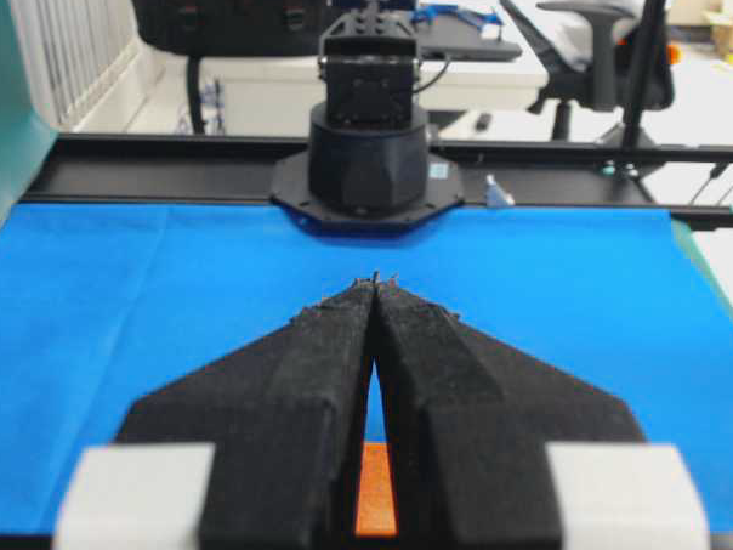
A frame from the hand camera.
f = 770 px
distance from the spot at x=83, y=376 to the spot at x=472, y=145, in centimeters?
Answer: 56.2cm
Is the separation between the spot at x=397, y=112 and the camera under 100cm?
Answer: Yes
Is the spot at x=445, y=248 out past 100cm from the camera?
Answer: No
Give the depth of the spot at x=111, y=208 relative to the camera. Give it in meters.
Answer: 0.830m
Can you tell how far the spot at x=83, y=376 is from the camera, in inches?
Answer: 22.9in
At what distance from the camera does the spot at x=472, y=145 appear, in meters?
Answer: 0.956m
